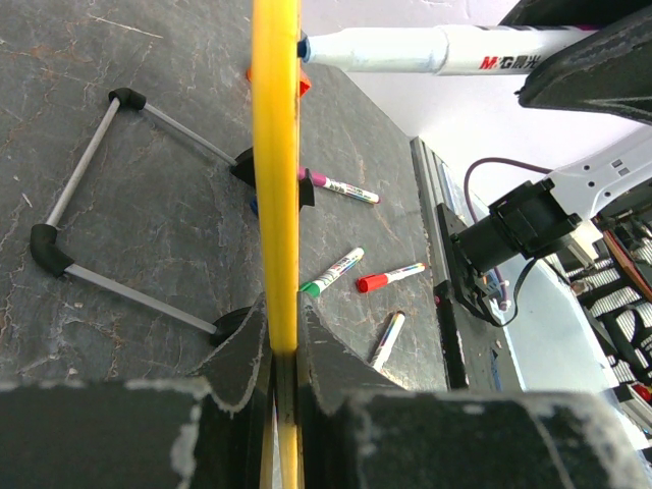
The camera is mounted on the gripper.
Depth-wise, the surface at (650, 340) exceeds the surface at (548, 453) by 3620 mm.
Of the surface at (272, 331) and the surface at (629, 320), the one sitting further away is the surface at (629, 320).
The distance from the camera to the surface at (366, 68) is 88 mm.
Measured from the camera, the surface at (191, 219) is 278 mm away.
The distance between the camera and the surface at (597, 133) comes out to 821 mm.
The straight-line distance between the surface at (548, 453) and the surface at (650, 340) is 4483 mm.
